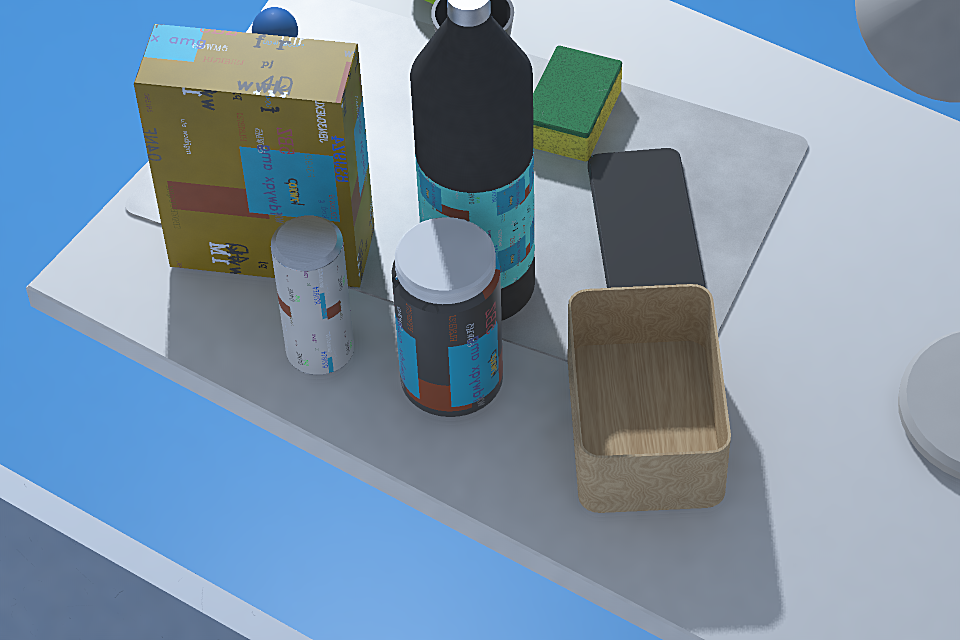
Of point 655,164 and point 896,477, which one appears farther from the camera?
point 655,164

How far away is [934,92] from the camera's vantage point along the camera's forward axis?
5.198 ft

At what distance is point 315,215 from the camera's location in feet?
5.953

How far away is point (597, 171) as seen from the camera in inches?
76.21

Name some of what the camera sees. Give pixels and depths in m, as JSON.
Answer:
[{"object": "box", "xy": [253, 144], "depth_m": 1.762}, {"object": "bin", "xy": [647, 398], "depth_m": 1.798}]

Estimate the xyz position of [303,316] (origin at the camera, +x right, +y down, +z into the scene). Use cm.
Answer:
(-13.1, -0.3, 176.5)

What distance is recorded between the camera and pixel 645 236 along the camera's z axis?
1891 millimetres

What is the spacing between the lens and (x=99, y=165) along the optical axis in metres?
3.227

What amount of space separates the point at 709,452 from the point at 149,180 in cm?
55.3

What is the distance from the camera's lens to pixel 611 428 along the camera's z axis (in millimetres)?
1781

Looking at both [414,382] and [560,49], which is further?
[560,49]

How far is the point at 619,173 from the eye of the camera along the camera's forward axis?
6.345ft

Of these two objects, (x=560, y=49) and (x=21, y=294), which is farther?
(x=21, y=294)

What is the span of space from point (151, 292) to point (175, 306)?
2.5 centimetres

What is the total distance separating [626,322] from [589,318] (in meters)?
0.029

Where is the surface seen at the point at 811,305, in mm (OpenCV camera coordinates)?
(260, -11, 1857)

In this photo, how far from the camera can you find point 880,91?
1999 mm

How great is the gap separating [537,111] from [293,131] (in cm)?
27.3
